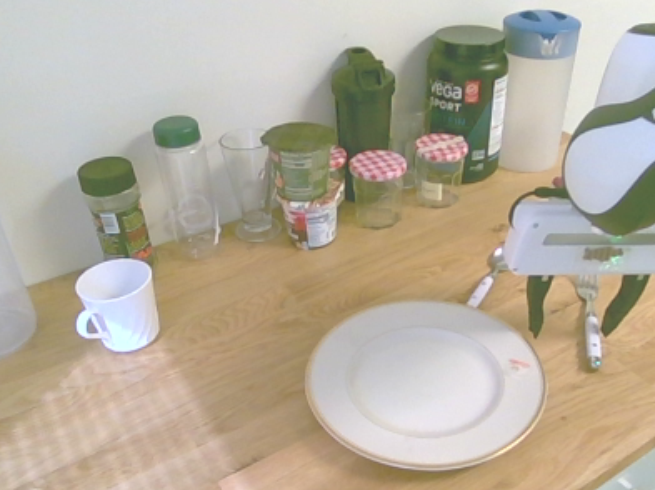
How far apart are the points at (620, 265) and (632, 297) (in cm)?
5.7
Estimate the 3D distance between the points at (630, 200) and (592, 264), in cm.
21.8
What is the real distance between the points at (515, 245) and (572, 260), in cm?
6.6
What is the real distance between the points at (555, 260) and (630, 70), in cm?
20.2
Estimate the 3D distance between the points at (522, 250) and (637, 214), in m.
0.196
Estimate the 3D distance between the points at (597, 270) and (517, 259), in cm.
9.0
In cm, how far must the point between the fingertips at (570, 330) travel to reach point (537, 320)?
5.5
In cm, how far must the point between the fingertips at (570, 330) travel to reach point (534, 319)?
6.0
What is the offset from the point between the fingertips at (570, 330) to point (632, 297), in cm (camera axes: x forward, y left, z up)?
-4.2, -5.5, 3.9
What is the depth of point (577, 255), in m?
0.674
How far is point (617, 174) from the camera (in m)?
0.471
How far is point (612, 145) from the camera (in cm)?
47.1
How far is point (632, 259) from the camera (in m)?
0.680
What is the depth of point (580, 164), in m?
0.497
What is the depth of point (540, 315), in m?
0.732
